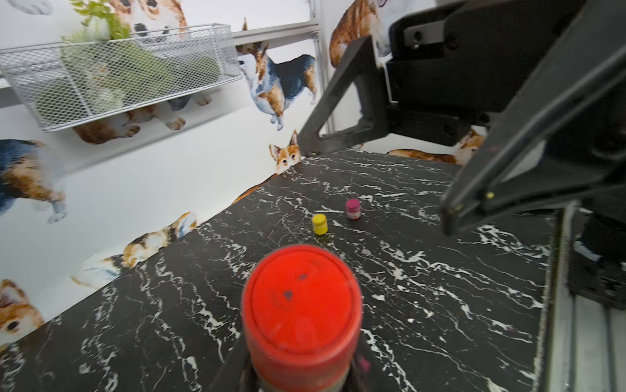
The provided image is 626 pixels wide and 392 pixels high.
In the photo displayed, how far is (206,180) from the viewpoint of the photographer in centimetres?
68.2

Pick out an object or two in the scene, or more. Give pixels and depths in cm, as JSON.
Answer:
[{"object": "small yellow paint jar", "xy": [319, 223], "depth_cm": 52.2}, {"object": "small magenta paint jar", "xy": [353, 209], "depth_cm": 54.9}]

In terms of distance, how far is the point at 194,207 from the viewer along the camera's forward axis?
0.672m

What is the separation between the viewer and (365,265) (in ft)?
1.461

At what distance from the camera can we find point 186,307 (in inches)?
16.84

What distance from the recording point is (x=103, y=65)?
37.6 centimetres

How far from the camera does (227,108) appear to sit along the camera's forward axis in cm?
68.5

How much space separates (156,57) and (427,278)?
634 mm

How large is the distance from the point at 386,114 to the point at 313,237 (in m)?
0.395

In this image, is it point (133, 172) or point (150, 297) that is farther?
point (133, 172)

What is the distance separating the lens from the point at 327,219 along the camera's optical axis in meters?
0.577

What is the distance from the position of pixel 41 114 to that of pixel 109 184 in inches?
8.14

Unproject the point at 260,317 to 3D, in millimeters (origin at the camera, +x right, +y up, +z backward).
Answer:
(-13, -28, -57)

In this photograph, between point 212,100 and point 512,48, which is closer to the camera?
point 512,48

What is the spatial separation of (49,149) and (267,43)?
1.992ft

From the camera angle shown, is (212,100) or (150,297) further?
(212,100)

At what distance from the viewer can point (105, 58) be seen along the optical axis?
1.235ft

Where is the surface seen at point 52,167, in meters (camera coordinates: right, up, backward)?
(-0.530, 0.054, -0.441)
